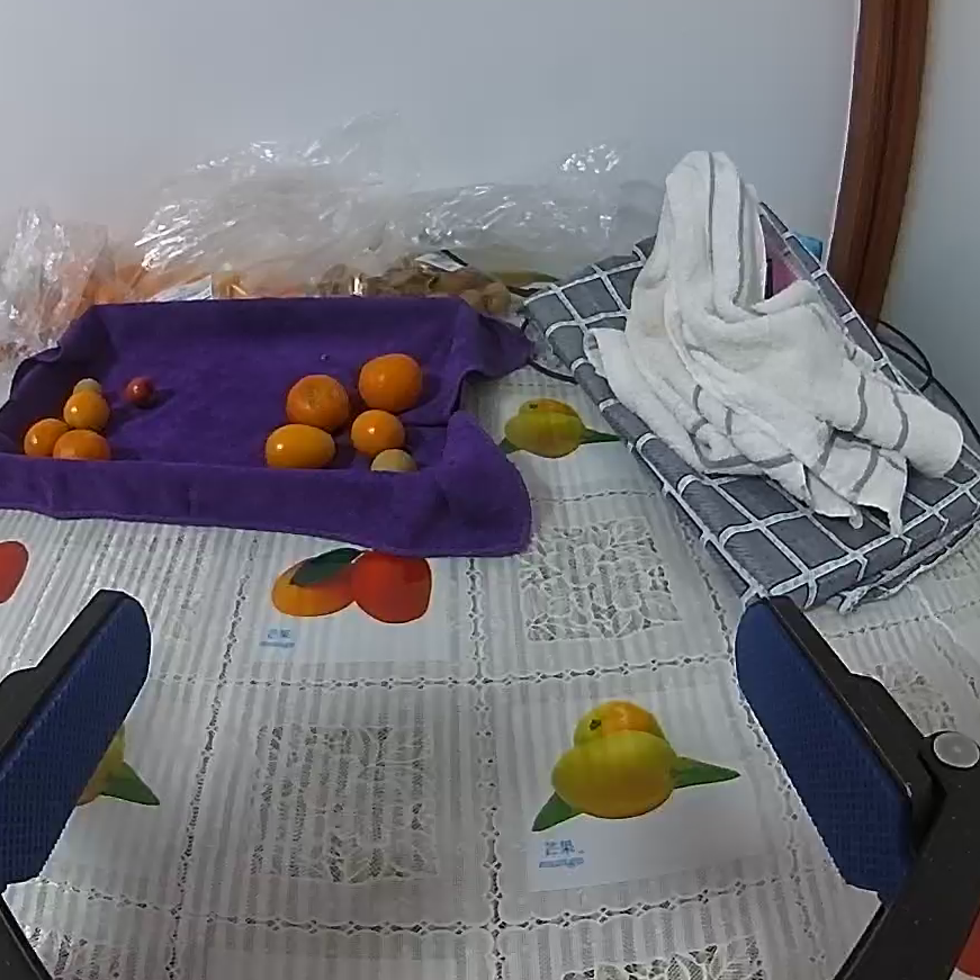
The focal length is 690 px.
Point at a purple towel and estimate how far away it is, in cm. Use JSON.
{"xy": [219, 367], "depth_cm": 52.1}
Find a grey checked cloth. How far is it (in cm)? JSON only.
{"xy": [776, 545], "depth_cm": 32.1}
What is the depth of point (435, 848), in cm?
23.0
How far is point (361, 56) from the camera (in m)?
0.556
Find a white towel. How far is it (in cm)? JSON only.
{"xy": [745, 381], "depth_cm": 36.9}
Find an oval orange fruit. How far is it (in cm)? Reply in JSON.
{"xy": [307, 448], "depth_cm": 40.7}
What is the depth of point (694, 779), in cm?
24.6
